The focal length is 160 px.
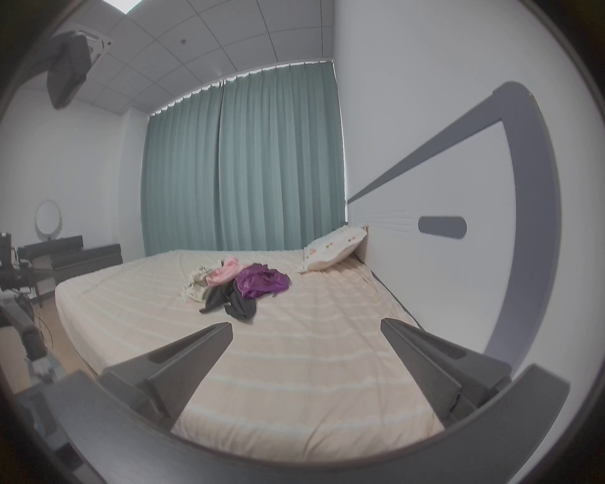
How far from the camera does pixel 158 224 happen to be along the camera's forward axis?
212.7 cm

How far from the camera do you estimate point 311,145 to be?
1.737 meters

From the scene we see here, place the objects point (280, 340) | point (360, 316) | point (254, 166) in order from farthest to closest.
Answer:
point (254, 166) > point (360, 316) > point (280, 340)

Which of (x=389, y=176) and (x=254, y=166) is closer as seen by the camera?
(x=389, y=176)

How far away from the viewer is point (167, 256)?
54.50 inches

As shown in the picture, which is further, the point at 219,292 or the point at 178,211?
the point at 178,211

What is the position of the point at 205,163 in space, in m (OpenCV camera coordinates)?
(-1.306, -1.073, 1.893)

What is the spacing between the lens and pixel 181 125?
1843 mm

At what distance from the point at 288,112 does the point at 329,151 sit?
727mm

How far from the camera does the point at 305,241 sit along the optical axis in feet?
6.327

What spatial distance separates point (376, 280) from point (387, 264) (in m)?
0.107

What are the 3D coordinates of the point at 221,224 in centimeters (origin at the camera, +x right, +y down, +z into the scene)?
(-103.6, -24.0, 198.2)

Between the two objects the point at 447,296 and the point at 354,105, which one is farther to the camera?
the point at 354,105

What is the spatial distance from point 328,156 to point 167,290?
1.901 metres

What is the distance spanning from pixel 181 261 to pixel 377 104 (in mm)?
1683

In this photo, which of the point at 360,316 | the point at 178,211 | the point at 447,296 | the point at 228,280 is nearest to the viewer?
the point at 447,296

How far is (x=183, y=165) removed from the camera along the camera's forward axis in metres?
1.935

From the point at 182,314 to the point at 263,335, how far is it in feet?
1.042

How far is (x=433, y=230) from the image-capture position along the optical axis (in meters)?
0.297

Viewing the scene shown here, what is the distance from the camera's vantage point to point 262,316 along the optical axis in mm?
472

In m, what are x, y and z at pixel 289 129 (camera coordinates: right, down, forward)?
(-0.152, -1.354, 1.726)

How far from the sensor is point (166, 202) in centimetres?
205.2

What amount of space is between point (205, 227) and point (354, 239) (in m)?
1.991
